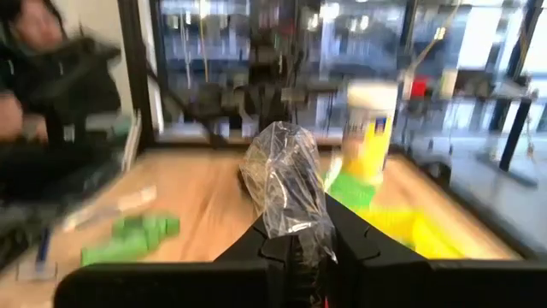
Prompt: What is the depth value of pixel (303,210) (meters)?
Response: 0.084 m.

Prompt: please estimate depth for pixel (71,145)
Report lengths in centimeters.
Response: 80.5 cm.

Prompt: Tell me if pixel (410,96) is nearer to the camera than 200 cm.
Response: Nope.

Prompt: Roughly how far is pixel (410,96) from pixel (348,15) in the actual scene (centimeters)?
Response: 151.8 cm.

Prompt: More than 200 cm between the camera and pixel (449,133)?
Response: Yep.

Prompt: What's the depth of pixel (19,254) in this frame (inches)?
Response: 15.2 in.

